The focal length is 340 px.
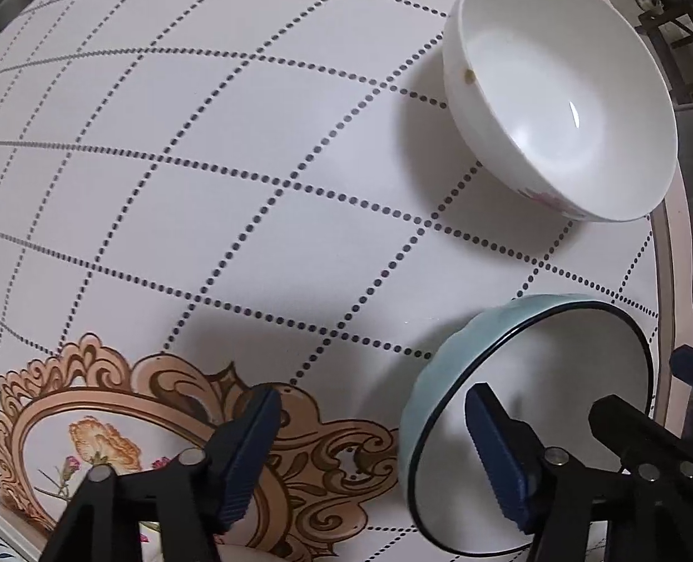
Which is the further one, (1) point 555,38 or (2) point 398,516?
(2) point 398,516

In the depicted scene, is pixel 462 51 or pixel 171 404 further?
pixel 171 404

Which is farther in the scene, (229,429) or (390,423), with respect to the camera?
(390,423)

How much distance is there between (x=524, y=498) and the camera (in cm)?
5.9

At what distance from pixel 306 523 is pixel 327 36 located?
259 millimetres

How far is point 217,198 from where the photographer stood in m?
0.14

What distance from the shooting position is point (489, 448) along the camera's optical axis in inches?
3.30

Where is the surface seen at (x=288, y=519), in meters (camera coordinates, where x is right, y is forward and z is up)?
(-0.036, 0.159, -0.136)

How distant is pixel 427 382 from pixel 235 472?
6.7 cm

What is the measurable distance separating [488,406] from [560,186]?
0.12 m

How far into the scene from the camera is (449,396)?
0.09 meters

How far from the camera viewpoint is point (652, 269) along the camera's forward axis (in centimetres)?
15.7

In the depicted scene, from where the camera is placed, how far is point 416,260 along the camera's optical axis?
5.80 inches

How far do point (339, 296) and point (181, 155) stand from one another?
0.10 m

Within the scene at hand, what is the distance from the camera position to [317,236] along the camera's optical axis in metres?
0.14

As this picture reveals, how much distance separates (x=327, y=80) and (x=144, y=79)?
0.10m

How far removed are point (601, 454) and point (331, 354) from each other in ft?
0.47

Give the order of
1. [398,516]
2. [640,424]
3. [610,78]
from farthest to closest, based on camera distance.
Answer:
[398,516] → [610,78] → [640,424]

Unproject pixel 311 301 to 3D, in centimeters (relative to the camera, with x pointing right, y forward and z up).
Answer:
(-1.5, 14.7, -0.9)

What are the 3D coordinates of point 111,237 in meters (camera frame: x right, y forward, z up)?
(-0.115, 0.137, 0.022)

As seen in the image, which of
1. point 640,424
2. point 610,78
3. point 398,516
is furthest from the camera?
point 398,516

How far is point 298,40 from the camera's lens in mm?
132

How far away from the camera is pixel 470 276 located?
0.15 metres
